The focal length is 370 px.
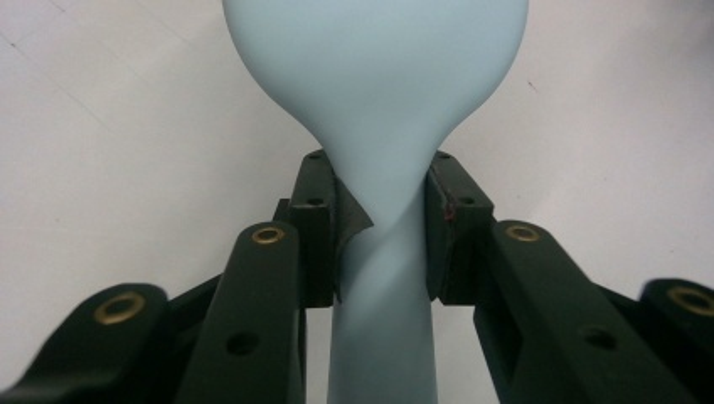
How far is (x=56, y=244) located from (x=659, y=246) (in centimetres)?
27.6

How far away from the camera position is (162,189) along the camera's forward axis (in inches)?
6.72

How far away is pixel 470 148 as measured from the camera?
182mm

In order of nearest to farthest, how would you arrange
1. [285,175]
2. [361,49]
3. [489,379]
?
[361,49], [489,379], [285,175]

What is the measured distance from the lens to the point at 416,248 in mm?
93

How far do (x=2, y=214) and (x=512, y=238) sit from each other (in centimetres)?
21.3

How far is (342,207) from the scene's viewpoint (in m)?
0.091

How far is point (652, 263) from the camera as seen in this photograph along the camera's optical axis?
0.168 metres

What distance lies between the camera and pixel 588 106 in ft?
0.627

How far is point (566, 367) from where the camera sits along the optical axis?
47mm

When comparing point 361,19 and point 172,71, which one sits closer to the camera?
point 361,19

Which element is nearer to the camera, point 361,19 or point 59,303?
point 361,19

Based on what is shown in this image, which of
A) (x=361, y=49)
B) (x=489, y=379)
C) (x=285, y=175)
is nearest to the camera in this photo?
(x=361, y=49)

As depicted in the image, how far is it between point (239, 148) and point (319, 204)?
4.51 inches

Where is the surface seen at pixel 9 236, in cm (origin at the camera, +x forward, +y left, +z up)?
(16.2, 15.5, -1.5)

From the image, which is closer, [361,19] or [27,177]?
[361,19]

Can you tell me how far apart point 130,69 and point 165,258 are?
103mm

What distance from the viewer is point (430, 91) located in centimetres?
7.8

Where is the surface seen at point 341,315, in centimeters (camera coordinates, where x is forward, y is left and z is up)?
(9.1, 0.4, -2.8)

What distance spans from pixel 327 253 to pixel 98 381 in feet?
0.145

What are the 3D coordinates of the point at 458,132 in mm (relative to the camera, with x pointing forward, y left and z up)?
(185, -51, 36)

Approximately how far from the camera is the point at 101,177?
17.1 cm

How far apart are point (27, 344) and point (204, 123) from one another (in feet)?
0.390
